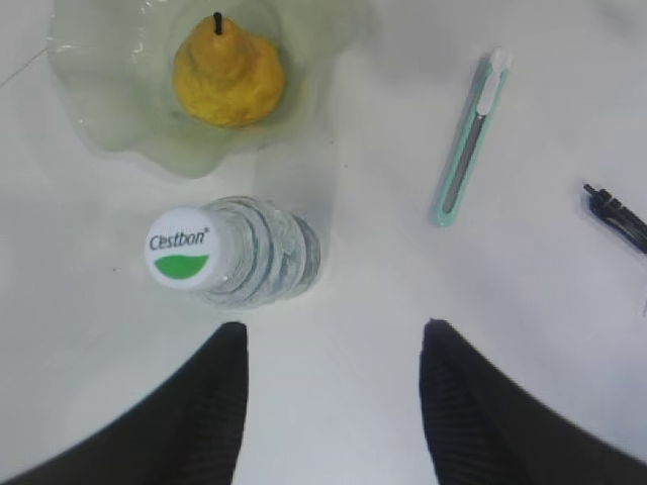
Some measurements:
From the viewpoint of this photo, the surface at x=26, y=376 is 38.9 centimetres away.
The surface at x=462, y=449 appears at a camera distance of 9.0 centimetres.
From the viewpoint of this photo, the surface at x=211, y=84 is 31.7 centimetres away.
The 3D distance between the surface at x=462, y=449 and the surface at x=191, y=398 comes to 4.9 centimetres.
